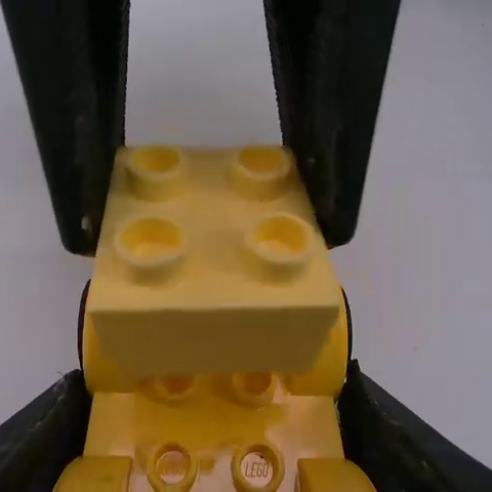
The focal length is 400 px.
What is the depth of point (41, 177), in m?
0.152
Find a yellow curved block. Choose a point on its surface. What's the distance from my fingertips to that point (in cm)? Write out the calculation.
Where the fingertips would meet: pixel (210, 395), depth ≈ 9.5 cm
Yellow curved block: pixel (319, 476), depth ≈ 6.9 cm
Ahead = object depth - fingertip depth = 6.9 - 9.5 = -2.6 cm
Right of the fingertips ≈ 1.9 cm
Down from the fingertips ≈ 0.5 cm
Straight-line distance = √(ahead² + right² + down²) = √((-2.6)² + 1.9² + 0.5²) = 3.3 cm
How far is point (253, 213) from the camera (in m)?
0.062
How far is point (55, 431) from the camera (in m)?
0.076
